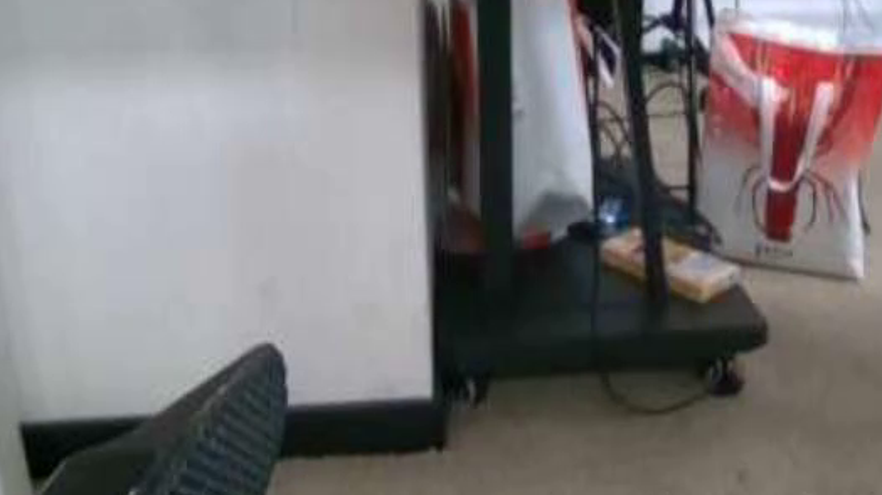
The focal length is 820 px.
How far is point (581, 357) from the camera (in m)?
0.999
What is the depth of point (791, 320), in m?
1.234
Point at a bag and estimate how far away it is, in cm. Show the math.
Pixel: (795, 105)
Edge pixels: (705, 133), (865, 159)
Size in pixels = sqrt((865 - 705)^2 + (159 - 133)^2) = 162 px
Real size: about 25.3 cm
Distance from the camera = focal length * real size / size in pixels = 820 * 25.3 / 162 = 128.1 cm
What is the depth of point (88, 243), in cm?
82.6
